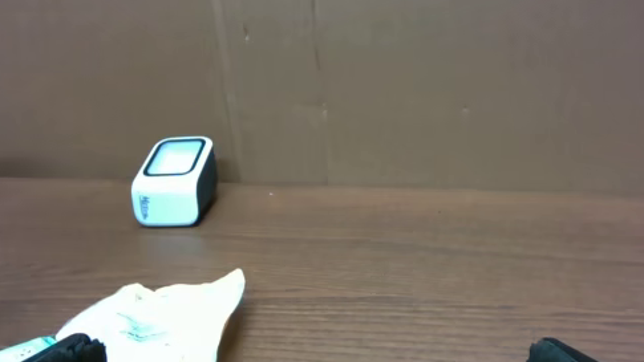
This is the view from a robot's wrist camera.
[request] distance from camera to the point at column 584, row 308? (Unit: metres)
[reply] 0.362 m
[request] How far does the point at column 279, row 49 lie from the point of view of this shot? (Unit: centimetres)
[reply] 60.0 cm
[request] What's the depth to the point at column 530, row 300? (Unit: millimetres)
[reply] 378 mm
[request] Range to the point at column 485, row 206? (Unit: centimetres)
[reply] 55.0 cm
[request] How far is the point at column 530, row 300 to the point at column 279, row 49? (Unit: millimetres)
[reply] 438 mm
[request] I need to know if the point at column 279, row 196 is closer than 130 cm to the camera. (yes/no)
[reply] yes
